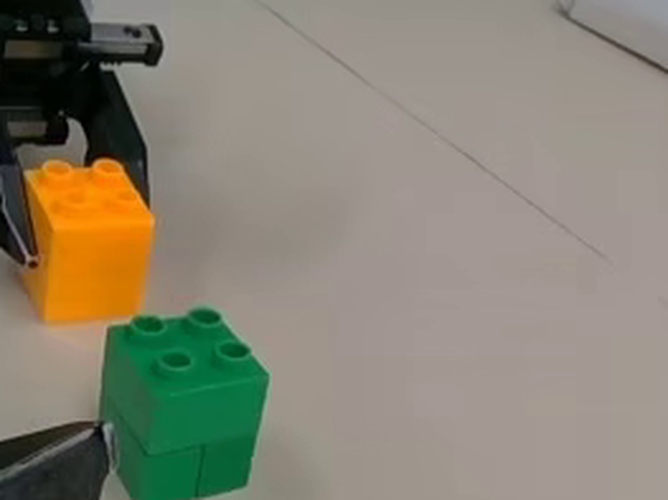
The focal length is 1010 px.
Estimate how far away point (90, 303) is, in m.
0.31
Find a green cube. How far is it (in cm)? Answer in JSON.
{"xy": [186, 381], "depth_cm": 24.1}
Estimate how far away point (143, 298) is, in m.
0.33
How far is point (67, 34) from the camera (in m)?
0.33
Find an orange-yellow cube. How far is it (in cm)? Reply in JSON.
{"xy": [90, 211], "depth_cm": 29.9}
